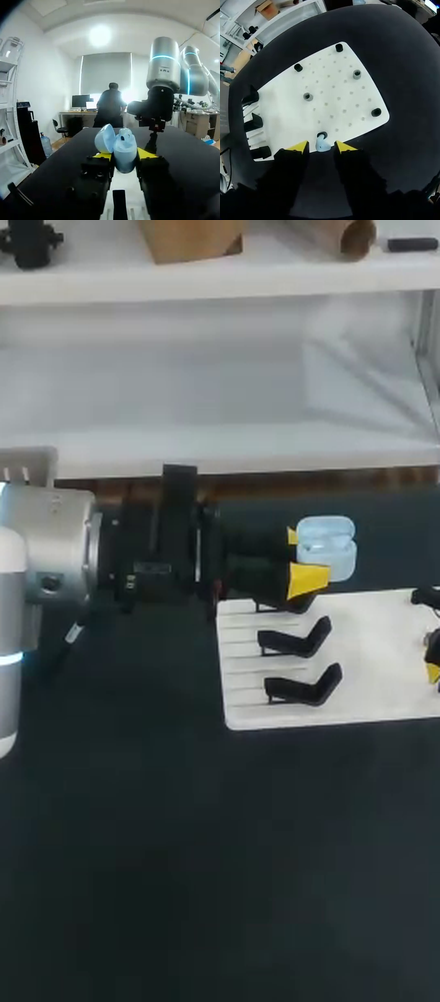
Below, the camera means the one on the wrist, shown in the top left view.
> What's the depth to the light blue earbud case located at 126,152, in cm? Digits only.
9.6
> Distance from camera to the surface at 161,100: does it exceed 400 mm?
no
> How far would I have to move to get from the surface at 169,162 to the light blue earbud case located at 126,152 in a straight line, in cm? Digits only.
23.5
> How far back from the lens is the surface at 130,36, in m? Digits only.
1.752
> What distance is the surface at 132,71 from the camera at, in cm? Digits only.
258.4
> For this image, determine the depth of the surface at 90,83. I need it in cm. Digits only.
276.4
